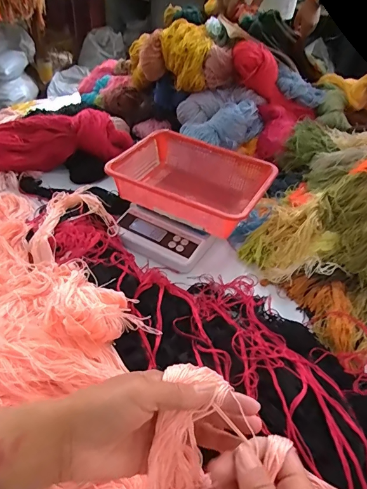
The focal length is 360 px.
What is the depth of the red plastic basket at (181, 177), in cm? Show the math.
Edge pixels: (122, 152), (254, 206)
True span: about 25.6 cm
Span in pixels = sqrt((254 - 122)^2 + (206 - 152)^2) = 143 px
Depth = focal length * true span / span in pixels = 360 * 25.6 / 143 = 64.4 cm
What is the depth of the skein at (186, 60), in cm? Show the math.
Edge pixels: (184, 19), (185, 92)
True span: about 15.9 cm
Span in pixels = sqrt((185 - 184)^2 + (92 - 19)^2) = 73 px
Depth = focal length * true span / span in pixels = 360 * 15.9 / 73 = 78.4 cm
